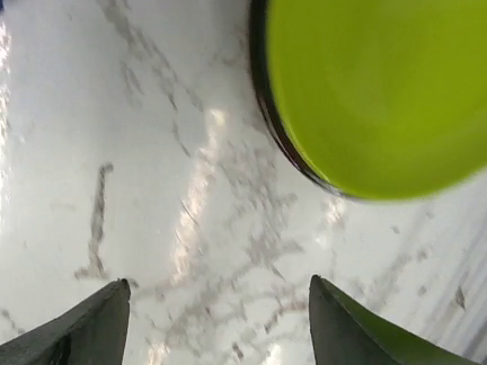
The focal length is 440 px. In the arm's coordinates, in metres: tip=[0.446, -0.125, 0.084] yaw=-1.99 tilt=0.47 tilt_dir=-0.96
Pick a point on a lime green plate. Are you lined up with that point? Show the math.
Lime green plate: pixel (410, 69)
Where the gripper would land: (179, 201)
Gap right in the image ≈ 0.097 m
Gap up in the image ≈ 0.062 m
Image right, in the arm's axes = (cos(yaw), sin(yaw)) = (cos(-1.99), sin(-1.99)) = (-0.407, -0.913)
Image up, in the arm's axes = (-sin(yaw), cos(yaw)) = (0.913, -0.407)
Move = gap right × image right + gap up × image up = 0.097 × (-0.407, -0.913) + 0.062 × (0.913, -0.407) = (0.017, -0.114) m
New position = tip + move = (0.446, -0.125) + (0.017, -0.114) = (0.463, -0.239) m
Distance to move = √(0.017² + (-0.114)²) = 0.115 m
Lined up (within 0.02 m)? 0.115 ≥ 0.02, so no
